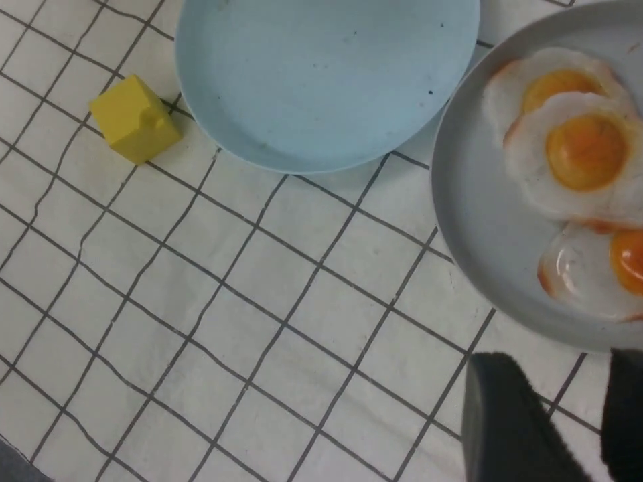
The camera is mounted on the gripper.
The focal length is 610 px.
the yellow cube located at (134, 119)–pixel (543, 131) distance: 23 cm
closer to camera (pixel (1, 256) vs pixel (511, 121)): pixel (511, 121)
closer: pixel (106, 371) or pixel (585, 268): pixel (585, 268)
